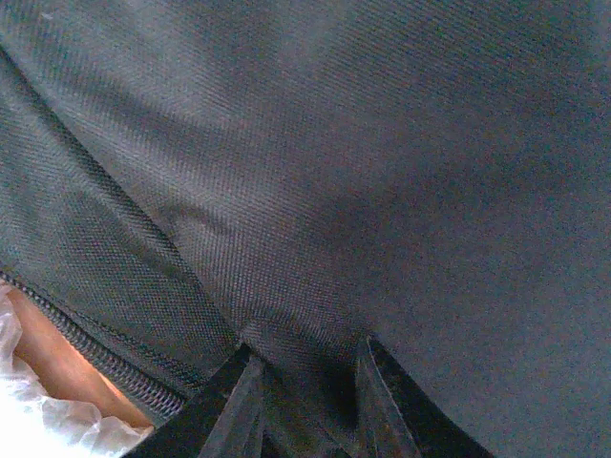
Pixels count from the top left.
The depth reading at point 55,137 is 9.5 centimeters.
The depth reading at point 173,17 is 8.7 centimeters.
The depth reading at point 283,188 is 9.1 centimeters.
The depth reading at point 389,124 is 9.4 centimeters.
